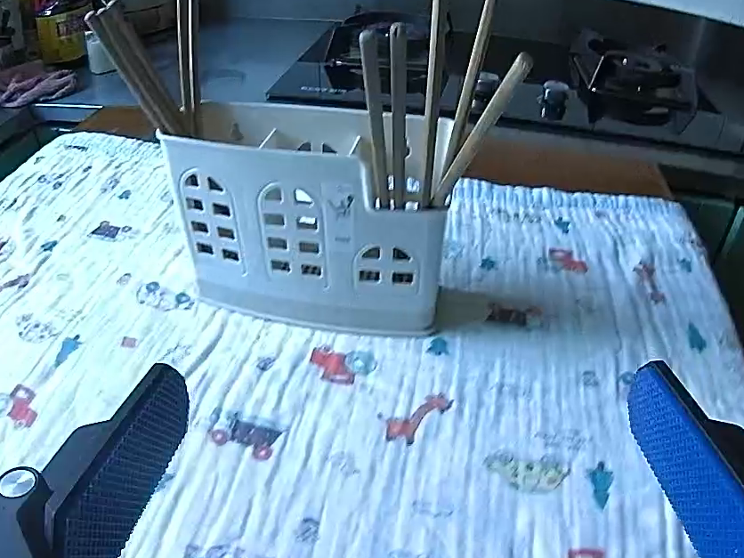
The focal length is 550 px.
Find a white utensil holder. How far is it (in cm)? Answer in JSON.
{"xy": [284, 230], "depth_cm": 35.2}
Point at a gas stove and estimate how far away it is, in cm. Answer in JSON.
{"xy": [601, 84], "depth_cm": 86.4}
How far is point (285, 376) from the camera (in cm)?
35.1
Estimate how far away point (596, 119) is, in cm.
78.4
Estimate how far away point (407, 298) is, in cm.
37.6
